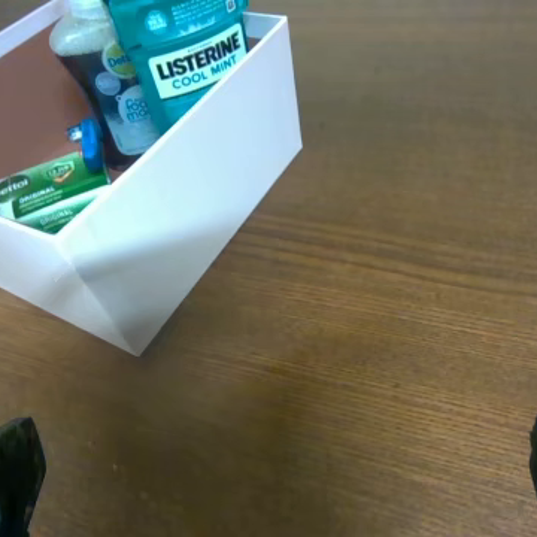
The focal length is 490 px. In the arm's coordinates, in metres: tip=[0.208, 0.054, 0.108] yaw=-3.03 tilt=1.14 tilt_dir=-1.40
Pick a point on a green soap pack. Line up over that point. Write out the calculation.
Green soap pack: at (42, 196)
Spot straight below the gripper: below the image
Error right in the image: about -0.163 m
Error up in the image: about 0.200 m
Image right, in the arm's axes = (cos(yaw), sin(yaw)) = (cos(-3.03), sin(-3.03)) = (-0.994, -0.111)
Image up, in the arm's axes = (-sin(yaw), cos(yaw)) = (0.111, -0.994)
Move = error right * image right + error up * image up = -0.163 * (-0.994, -0.111) + 0.200 * (0.111, -0.994) = (0.184, -0.181) m
Target = tip + move = (0.208, 0.054) + (0.184, -0.181) = (0.392, -0.127) m
Distance to move = sqrt(0.184^2 + (-0.181)^2) = 0.258 m
Lined up already (within 0.02 m)? 0.258 >= 0.02, so no
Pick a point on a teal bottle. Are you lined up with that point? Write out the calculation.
Teal bottle: at (181, 36)
Spot straight below the gripper: below the image
Error right in the image: about -0.053 m
Error up in the image: about 0.222 m
Image right, in the arm's axes = (cos(yaw), sin(yaw)) = (cos(-3.03), sin(-3.03)) = (-0.994, -0.111)
Image up, in the arm's axes = (-sin(yaw), cos(yaw)) = (0.111, -0.994)
Move = error right * image right + error up * image up = -0.053 * (-0.994, -0.111) + 0.222 * (0.111, -0.994) = (0.077, -0.215) m
Target = tip + move = (0.208, 0.054) + (0.077, -0.215) = (0.285, -0.161) m
Distance to move = sqrt(0.077^2 + (-0.215)^2) = 0.228 m
Lined up (within 0.02 m)? 0.228 >= 0.02, so no
